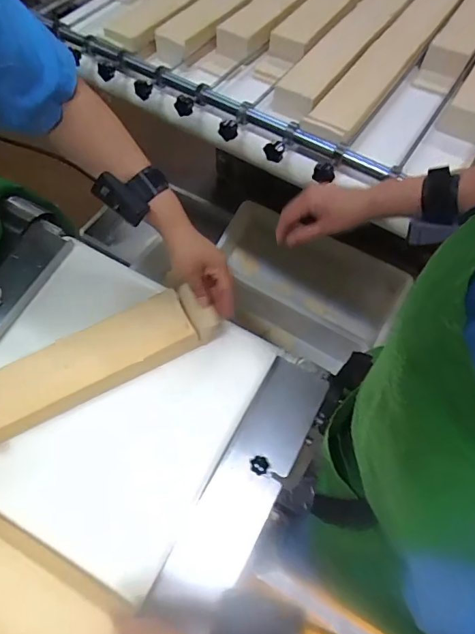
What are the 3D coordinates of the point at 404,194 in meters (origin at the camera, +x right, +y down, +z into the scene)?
(0.199, -0.147, 0.515)

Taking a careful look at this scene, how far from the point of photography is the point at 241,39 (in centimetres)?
99.4

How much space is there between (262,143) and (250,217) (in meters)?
0.94

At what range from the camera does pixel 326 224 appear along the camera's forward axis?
54.2 centimetres

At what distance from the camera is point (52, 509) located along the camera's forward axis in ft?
1.89

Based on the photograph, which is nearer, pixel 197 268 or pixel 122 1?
pixel 197 268

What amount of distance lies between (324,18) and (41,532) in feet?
4.03

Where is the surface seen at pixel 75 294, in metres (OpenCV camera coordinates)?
(-0.253, -0.035, 0.652)

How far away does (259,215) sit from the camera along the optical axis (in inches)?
70.94

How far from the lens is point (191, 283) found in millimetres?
579

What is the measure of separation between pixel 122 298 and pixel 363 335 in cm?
110.8

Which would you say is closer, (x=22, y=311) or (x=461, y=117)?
(x=22, y=311)

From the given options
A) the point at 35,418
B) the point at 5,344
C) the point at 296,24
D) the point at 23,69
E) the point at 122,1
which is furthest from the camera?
the point at 122,1

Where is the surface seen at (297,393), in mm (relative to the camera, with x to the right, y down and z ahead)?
(80, 103, 584)

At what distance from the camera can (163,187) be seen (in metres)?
0.55

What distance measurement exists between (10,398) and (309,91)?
73.7 cm

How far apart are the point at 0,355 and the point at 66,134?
33.1 cm

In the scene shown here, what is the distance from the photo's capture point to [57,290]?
0.64 meters

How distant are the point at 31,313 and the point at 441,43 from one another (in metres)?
0.98

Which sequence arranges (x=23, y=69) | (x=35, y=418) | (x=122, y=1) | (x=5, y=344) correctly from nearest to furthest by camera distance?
(x=23, y=69), (x=35, y=418), (x=5, y=344), (x=122, y=1)

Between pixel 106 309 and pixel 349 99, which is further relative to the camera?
pixel 349 99

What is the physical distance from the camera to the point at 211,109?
33.35 inches

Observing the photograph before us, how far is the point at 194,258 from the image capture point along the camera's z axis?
585mm
